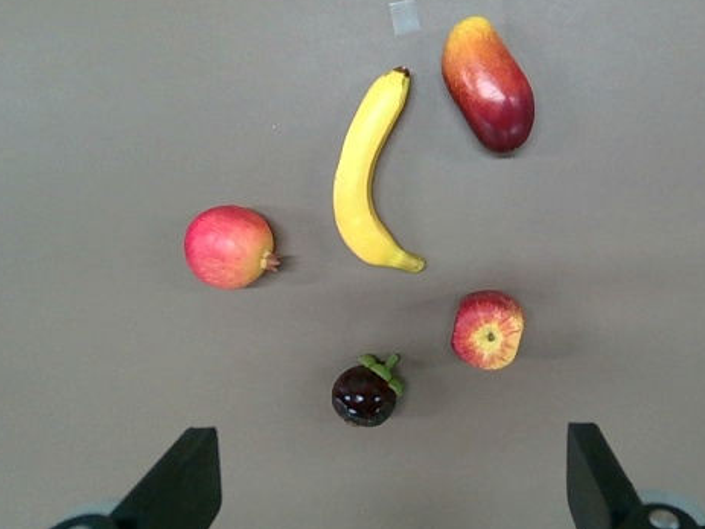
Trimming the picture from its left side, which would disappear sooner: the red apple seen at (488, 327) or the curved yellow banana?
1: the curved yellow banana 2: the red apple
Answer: 1
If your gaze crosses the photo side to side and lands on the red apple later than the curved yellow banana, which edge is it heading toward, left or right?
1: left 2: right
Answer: 2
